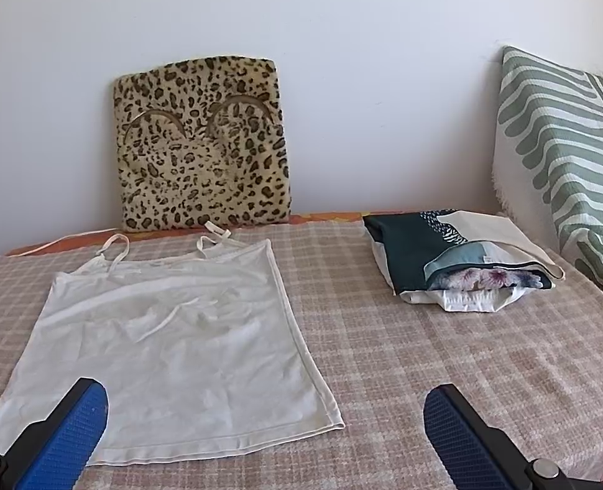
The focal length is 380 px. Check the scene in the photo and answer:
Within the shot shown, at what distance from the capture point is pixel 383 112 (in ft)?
2.669

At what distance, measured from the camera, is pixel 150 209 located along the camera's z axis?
0.773 metres

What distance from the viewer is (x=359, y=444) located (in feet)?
0.990

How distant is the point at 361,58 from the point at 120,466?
2.740 feet

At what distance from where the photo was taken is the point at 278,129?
0.740 metres

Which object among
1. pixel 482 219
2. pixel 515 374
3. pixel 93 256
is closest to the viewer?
pixel 515 374

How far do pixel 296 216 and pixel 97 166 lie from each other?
49.0cm

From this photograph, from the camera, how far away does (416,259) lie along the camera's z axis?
19.54 inches

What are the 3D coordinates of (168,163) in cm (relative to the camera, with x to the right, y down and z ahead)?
(-27.7, -17.6, 76.3)

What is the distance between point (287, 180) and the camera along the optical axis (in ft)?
2.530

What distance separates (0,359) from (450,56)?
103.4cm

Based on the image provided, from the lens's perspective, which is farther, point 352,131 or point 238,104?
point 352,131

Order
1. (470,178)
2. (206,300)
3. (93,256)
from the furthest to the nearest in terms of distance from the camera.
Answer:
(470,178)
(93,256)
(206,300)

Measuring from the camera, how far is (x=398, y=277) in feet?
1.517

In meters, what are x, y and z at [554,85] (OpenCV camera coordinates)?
(0.588, -0.375, 0.687)

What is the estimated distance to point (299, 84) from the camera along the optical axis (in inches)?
30.79

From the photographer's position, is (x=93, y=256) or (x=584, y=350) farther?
(x=93, y=256)

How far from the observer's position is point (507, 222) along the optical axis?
1.932 ft

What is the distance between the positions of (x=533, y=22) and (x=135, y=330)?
109.1 cm

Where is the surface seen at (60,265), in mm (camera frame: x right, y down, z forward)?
(-476, 34, 654)

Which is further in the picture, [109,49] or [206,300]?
[109,49]

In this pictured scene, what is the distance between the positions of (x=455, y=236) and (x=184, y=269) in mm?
425

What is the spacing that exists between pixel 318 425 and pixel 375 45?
0.758 meters
